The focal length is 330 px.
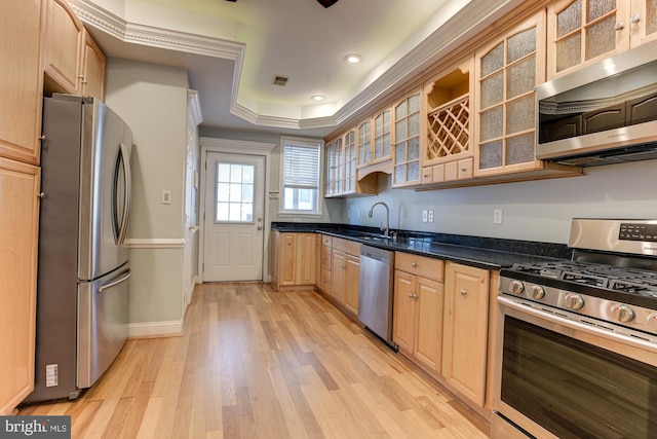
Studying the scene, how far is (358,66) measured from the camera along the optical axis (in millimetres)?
3568

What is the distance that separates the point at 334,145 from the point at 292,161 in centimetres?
76

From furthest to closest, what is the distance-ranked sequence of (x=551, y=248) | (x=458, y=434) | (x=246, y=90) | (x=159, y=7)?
(x=246, y=90) → (x=159, y=7) → (x=551, y=248) → (x=458, y=434)

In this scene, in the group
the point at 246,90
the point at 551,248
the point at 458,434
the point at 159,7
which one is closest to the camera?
the point at 458,434

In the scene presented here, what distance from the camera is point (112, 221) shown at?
7.39 ft

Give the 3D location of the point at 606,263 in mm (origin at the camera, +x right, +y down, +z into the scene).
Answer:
(1446, 230, 1718)

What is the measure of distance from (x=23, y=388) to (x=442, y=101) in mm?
3410

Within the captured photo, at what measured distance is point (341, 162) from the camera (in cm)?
480

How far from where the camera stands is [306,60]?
3436mm

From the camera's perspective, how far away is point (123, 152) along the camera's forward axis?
2385mm

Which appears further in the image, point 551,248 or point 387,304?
point 387,304

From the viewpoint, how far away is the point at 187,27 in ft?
8.75

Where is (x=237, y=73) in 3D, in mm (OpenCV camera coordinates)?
(-865, -1387, 3139)

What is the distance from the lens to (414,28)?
2.82m

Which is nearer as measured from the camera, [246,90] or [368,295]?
[368,295]

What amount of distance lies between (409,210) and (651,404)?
2.64 m

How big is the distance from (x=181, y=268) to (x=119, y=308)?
2.00ft

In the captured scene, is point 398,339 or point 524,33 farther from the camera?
point 398,339

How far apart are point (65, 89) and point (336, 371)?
261 centimetres

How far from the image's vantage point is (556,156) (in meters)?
1.73

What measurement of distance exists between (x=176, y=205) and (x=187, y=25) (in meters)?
1.49

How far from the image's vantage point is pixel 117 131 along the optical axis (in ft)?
7.59

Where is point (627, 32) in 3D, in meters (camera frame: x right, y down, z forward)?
(1.35, -0.84, 1.48)
